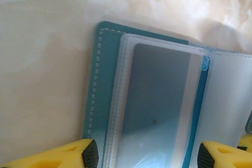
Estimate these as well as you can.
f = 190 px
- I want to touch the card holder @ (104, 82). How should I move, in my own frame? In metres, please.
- 0.020 m left, 0.030 m up, 0.011 m forward
